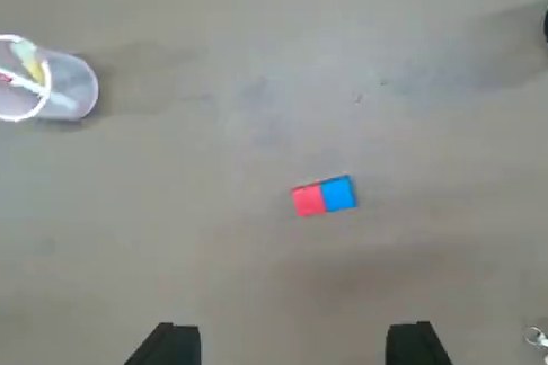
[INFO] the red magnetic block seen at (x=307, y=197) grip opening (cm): 3.4
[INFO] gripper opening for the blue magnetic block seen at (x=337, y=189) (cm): 3.4
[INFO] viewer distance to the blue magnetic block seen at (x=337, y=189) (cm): 52.1
